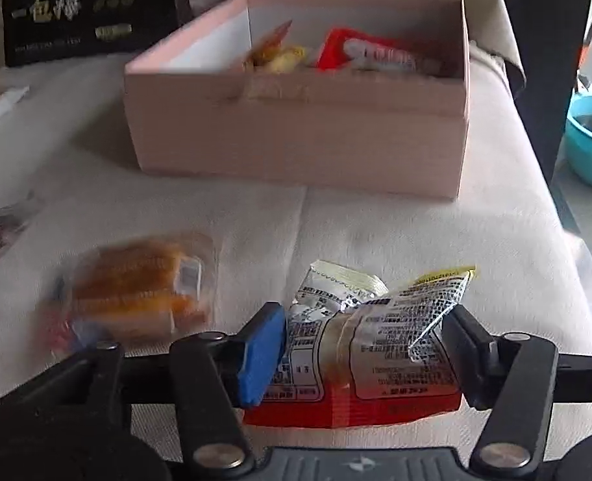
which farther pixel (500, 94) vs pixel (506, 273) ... Pixel (500, 94)
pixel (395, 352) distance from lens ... 11.4cm
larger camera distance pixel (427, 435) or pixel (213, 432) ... Pixel (427, 435)
